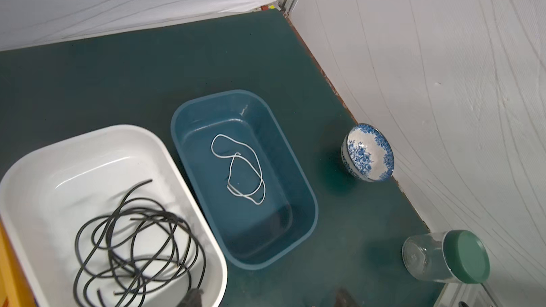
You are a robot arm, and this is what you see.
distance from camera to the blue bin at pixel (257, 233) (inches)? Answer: ~14.7 inches
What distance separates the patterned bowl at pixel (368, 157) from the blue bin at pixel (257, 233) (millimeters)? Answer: ~297 millimeters
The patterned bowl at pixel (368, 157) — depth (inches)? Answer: ~19.6 inches
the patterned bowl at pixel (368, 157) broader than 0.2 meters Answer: No
